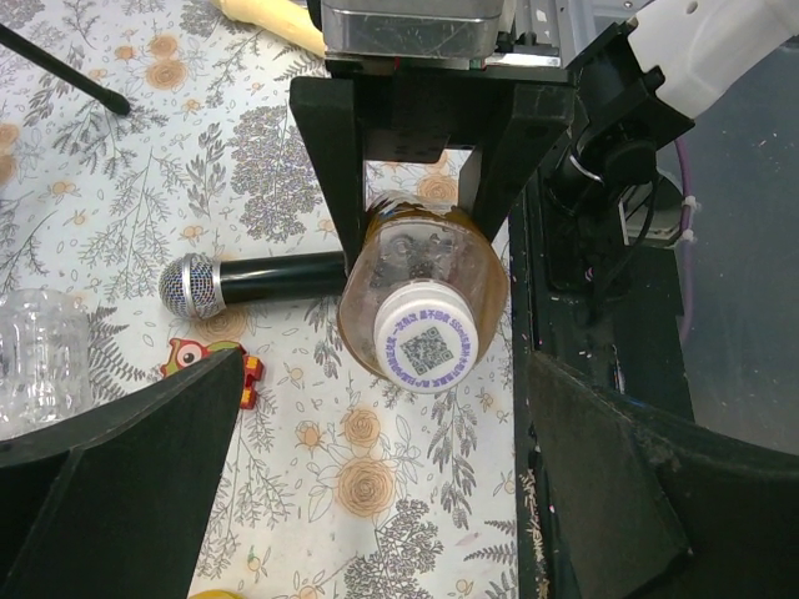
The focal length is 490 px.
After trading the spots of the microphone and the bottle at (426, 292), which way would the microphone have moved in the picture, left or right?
Right.
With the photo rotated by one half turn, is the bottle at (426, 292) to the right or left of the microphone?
Left.
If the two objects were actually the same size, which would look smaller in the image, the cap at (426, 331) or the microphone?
The microphone.
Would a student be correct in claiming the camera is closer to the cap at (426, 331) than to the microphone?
Yes.
